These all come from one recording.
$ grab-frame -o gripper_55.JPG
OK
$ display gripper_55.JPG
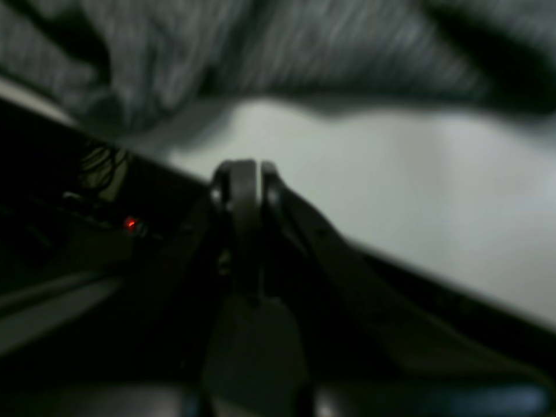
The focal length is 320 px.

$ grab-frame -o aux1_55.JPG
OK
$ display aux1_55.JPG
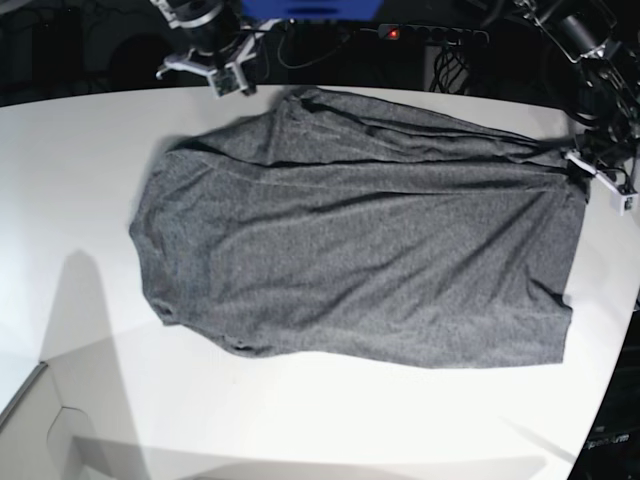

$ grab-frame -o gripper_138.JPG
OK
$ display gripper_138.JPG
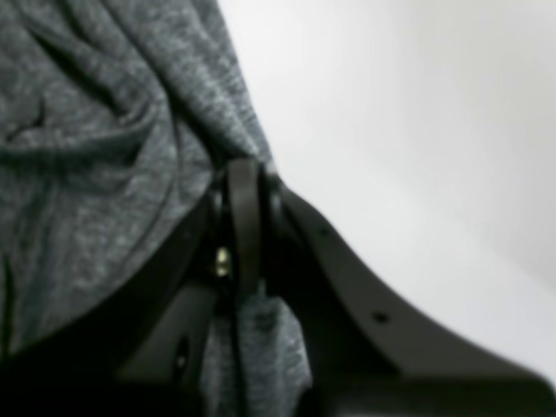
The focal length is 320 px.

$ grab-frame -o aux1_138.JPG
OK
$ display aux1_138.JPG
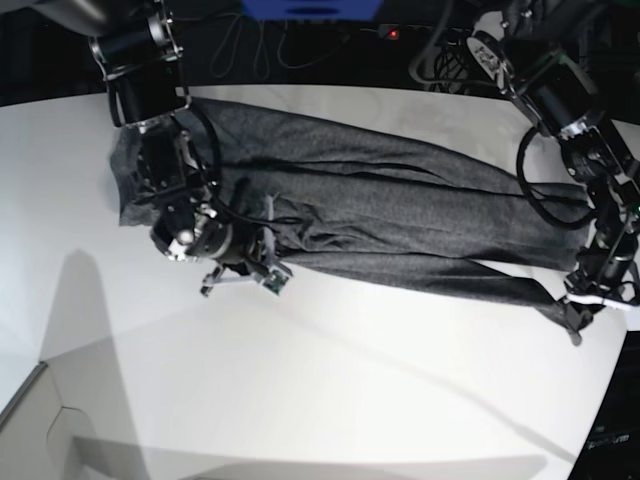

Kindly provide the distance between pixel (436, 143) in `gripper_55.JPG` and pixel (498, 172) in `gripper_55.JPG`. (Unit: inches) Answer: 1.1 inches
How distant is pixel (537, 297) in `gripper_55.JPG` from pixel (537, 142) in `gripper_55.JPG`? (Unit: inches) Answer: 2.5 inches
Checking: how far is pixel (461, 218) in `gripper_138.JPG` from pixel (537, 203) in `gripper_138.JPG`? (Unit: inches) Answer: 1.8 inches
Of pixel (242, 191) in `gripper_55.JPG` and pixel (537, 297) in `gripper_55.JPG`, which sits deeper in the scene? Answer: pixel (537, 297) in `gripper_55.JPG`
